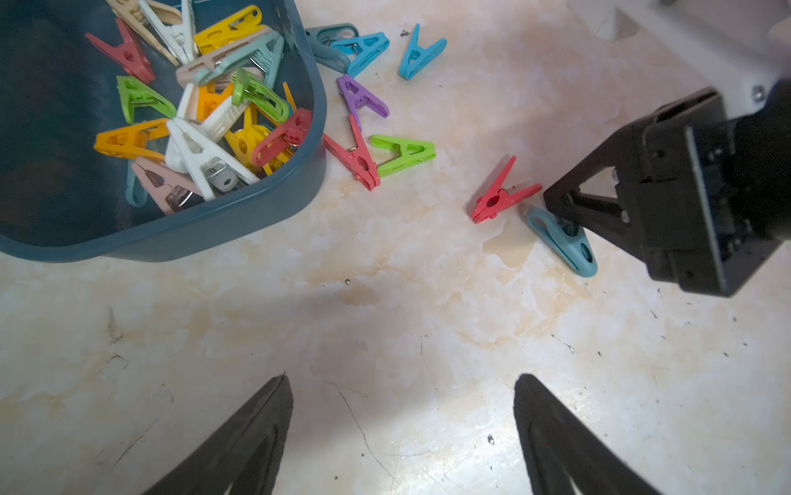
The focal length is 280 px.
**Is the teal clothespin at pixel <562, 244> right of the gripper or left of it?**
right

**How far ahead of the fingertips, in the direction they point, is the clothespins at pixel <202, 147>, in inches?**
approx. 4.0 in

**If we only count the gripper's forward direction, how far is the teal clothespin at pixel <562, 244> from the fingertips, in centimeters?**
approx. 10.5 cm

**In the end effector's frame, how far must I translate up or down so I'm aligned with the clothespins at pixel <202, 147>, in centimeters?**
up by 6.0 cm

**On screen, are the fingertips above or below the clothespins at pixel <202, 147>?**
below

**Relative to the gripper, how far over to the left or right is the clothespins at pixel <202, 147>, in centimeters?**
left by 11.2 cm

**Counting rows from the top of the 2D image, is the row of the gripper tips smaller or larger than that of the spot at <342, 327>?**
larger

